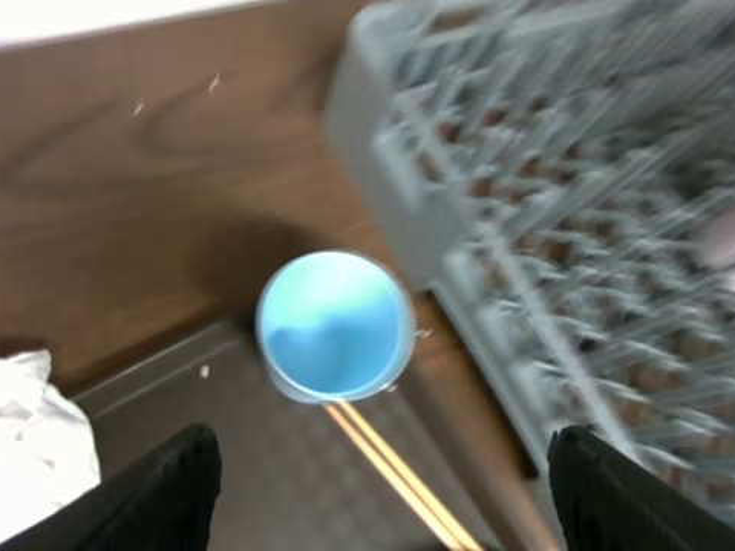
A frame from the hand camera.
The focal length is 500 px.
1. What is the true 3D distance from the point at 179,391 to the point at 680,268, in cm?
approximately 40.4 centimeters
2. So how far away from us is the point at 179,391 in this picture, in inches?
approximately 11.8 inches
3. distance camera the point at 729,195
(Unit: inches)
approximately 18.0 inches
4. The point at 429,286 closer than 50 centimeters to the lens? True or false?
true
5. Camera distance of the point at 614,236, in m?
approximately 0.411 meters
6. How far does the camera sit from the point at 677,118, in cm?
approximately 49.0 centimeters
